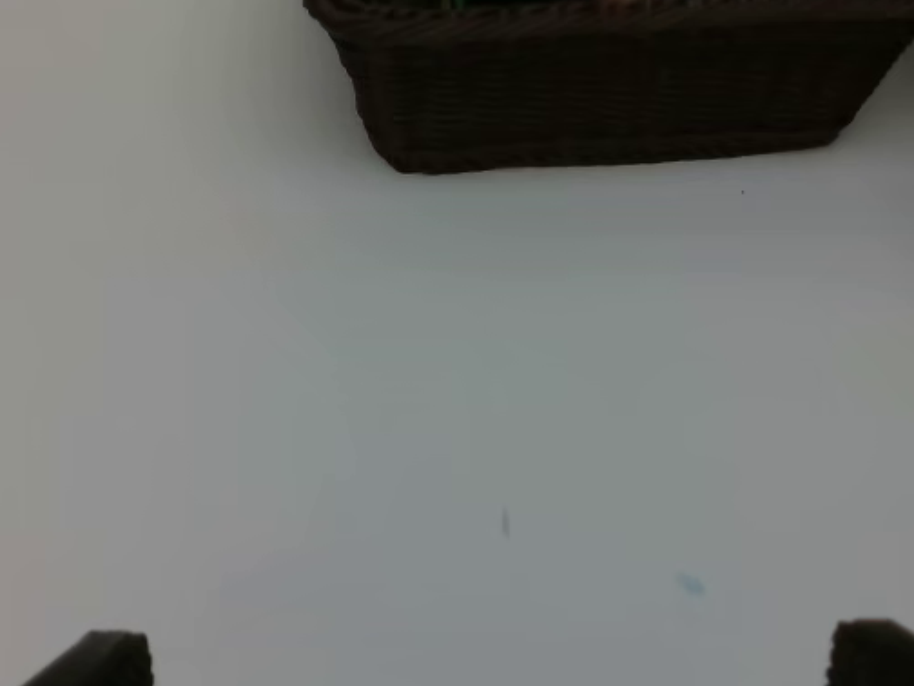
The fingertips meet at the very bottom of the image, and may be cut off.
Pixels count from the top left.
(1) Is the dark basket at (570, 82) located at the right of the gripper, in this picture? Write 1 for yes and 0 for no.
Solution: 1
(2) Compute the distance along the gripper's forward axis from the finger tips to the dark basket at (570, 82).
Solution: 39.6 cm.
